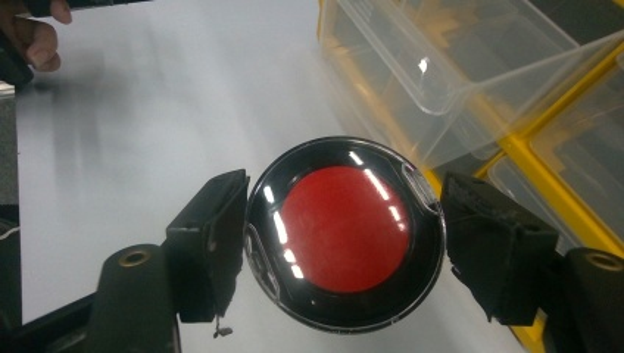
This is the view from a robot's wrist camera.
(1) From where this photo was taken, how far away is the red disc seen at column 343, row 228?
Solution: Close to 0.082 m.
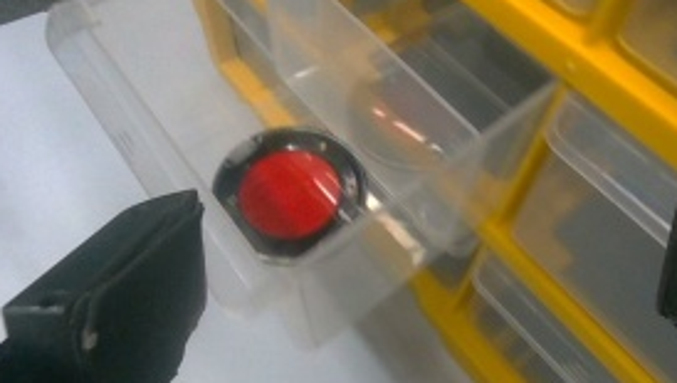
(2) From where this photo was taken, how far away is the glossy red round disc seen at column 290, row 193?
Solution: Close to 0.217 m.
